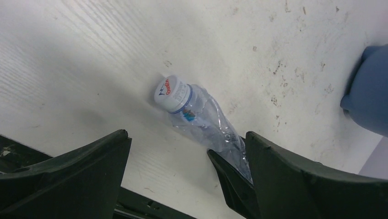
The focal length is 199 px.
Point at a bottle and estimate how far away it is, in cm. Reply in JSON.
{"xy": [201, 120], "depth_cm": 22.5}
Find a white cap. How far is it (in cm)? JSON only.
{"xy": [171, 93], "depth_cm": 18.8}
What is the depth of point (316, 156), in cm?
47.6
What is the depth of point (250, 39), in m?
0.255
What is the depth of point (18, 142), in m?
0.162
